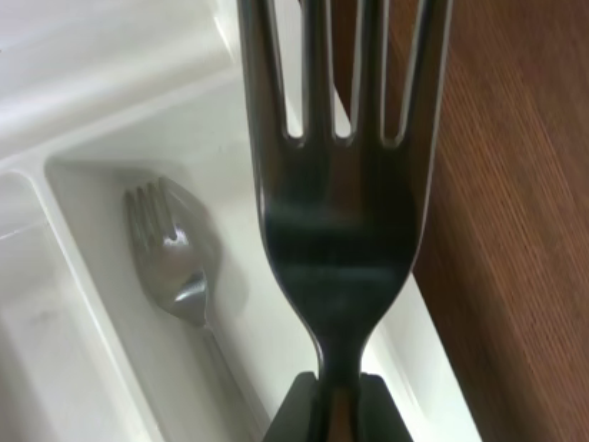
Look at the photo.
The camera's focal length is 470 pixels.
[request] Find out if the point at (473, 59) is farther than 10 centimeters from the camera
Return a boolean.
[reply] True
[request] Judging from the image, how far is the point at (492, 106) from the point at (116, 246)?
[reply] ~19.9 centimeters
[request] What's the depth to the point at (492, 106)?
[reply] ~24.1 centimeters
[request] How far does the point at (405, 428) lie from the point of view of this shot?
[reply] ~6.8 centimeters
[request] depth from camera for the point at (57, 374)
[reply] ~23.1 centimeters
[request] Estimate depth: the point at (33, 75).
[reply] ~24.0 centimeters
